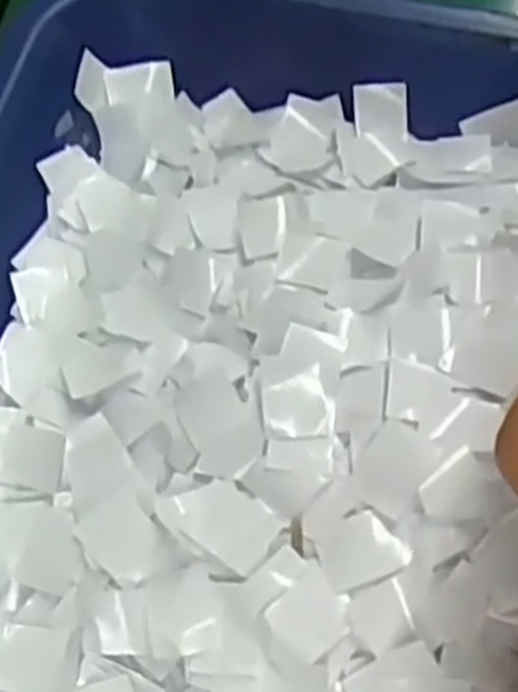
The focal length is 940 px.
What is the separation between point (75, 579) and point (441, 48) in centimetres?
17.6

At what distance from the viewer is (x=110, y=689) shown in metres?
0.205

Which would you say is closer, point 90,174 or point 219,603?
point 219,603

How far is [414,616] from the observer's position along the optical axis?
0.199m

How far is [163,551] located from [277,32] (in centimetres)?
15.3

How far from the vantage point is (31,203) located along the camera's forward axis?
0.261 m

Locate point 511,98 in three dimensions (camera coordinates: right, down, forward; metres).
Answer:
(0.071, -0.070, 0.268)

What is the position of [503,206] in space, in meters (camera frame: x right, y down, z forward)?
(0.066, -0.037, 0.254)

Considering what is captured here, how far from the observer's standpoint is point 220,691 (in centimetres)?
19.7

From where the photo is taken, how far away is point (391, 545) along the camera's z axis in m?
0.204

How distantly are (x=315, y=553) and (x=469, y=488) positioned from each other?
37 mm

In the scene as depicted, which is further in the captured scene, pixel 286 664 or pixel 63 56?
pixel 63 56

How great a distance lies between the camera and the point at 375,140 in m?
0.274

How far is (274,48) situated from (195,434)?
12.2 cm

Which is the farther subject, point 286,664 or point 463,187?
point 463,187

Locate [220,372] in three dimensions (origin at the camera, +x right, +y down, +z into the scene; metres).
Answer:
(-0.009, 0.006, 0.229)

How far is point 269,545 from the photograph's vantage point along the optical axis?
0.207 metres

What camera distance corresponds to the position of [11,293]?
251mm

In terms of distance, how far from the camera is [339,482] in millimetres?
212

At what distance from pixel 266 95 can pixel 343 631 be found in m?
0.161

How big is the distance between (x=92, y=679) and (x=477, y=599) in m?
0.087

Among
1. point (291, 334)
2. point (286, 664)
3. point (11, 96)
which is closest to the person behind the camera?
point (286, 664)

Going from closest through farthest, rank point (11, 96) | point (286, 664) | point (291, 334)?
point (286, 664) < point (291, 334) < point (11, 96)
